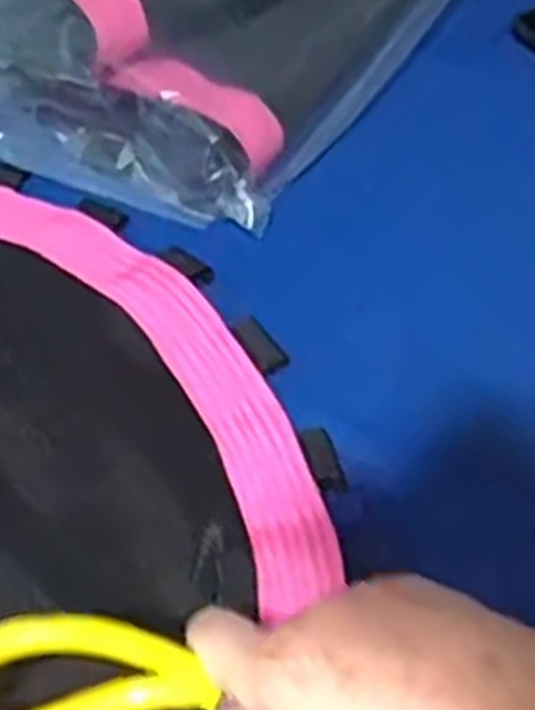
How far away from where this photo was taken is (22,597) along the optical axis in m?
0.49

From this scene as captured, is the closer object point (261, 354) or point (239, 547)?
point (239, 547)

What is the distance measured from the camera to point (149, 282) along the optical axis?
0.61m

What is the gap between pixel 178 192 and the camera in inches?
26.01

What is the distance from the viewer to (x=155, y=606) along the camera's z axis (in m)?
0.48

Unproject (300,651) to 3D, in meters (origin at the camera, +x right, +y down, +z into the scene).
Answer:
(0.011, 0.097, 0.351)

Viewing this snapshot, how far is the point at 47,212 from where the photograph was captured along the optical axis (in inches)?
25.83

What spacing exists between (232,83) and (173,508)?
27.9 centimetres

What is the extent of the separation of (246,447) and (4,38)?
1.059ft

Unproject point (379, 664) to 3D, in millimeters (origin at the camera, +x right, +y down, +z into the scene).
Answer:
(36, 99, 342)

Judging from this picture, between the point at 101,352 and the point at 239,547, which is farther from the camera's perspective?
the point at 101,352

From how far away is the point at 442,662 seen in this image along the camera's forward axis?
341mm

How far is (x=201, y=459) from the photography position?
53.2 centimetres

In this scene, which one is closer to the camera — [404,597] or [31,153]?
[404,597]

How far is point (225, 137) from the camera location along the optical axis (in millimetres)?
625

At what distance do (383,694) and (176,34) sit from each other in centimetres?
45.8

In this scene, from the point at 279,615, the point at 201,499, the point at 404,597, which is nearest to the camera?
the point at 404,597

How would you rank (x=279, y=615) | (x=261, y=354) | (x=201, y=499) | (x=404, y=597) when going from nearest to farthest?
(x=404, y=597) → (x=279, y=615) → (x=201, y=499) → (x=261, y=354)

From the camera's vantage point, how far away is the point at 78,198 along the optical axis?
68.3 centimetres

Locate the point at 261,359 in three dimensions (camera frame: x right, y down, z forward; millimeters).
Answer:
(-4, 3, 572)

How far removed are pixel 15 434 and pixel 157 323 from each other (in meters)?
0.10

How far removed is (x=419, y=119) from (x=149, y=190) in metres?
0.18

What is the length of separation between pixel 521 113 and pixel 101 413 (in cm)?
35.6
